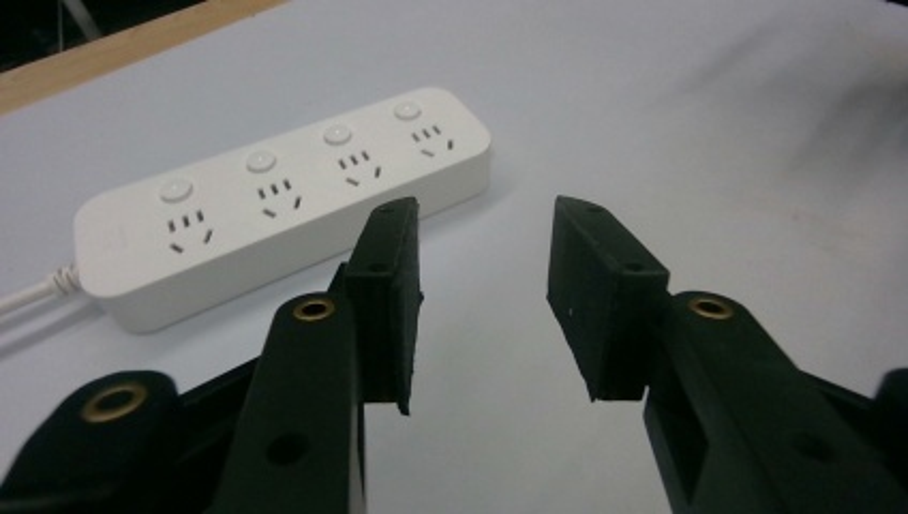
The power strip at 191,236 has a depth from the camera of 8.3 inches.
